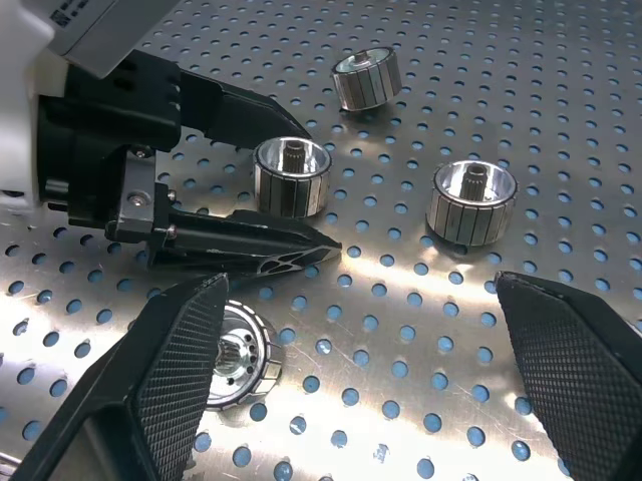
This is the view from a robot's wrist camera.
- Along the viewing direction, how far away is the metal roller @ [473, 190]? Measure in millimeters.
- approx. 175 millimeters
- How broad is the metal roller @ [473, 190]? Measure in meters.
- approx. 0.035 meters
